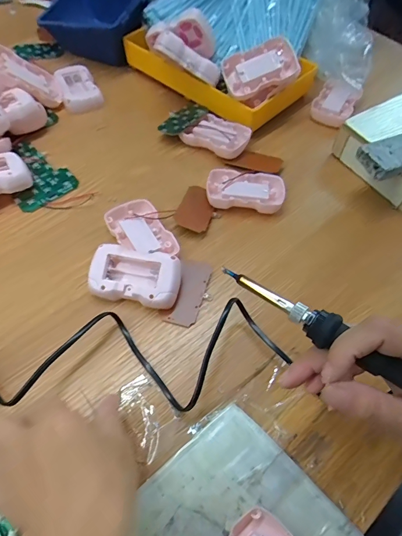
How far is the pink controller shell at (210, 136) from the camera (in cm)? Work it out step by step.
Edge pixels: (181, 132), (240, 154)
Physical size ~ 8.1 cm
Apparent size = sqrt((240 - 181)**2 + (154 - 132)**2) = 63 px
Focal length ~ 360 px
Depth = focal length * physical size / apparent size = 360 * 8.1 / 63 = 46.3 cm
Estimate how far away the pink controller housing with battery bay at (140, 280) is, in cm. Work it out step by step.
Edge pixels: (89, 266), (181, 284)
Physical size ~ 9.0 cm
Apparent size = sqrt((181 - 89)**2 + (284 - 266)**2) = 94 px
Depth = focal length * physical size / apparent size = 360 * 9.0 / 94 = 34.5 cm
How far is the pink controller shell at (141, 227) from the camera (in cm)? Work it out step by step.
Edge pixels: (137, 199), (176, 256)
Physical size ~ 7.5 cm
Apparent size = sqrt((176 - 137)**2 + (256 - 199)**2) = 69 px
Depth = focal length * physical size / apparent size = 360 * 7.5 / 69 = 39.1 cm
